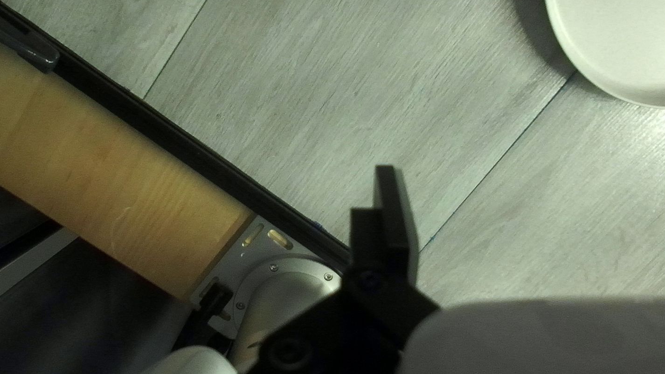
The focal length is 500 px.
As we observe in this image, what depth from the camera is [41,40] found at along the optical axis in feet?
1.398

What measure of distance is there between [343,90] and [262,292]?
20.0 cm

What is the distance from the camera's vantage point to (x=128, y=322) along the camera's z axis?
63.7 centimetres

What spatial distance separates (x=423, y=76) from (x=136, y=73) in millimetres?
265

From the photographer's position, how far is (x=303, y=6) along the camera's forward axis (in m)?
0.451

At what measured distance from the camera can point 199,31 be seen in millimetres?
457

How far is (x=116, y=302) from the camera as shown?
0.641m

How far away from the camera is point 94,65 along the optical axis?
450 millimetres

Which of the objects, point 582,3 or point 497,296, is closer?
point 582,3

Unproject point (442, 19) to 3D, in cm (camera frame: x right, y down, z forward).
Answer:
(9.9, -15.1, 45.3)

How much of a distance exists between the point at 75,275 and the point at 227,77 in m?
0.342

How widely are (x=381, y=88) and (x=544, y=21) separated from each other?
158mm

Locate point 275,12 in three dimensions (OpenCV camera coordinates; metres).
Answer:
(-0.051, -0.157, 0.453)

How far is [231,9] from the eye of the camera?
452 millimetres

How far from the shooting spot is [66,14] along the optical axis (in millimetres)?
452

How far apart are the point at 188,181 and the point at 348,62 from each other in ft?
0.600

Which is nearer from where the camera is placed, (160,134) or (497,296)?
(160,134)

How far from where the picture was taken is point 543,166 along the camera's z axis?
0.485m

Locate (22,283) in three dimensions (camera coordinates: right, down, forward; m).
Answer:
(-0.350, 0.109, 0.569)

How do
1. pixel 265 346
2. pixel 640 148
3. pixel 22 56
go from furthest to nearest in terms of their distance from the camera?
1. pixel 640 148
2. pixel 22 56
3. pixel 265 346

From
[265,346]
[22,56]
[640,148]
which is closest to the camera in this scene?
[265,346]

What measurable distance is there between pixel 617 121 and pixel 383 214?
0.440 metres

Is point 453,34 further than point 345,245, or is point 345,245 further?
point 345,245
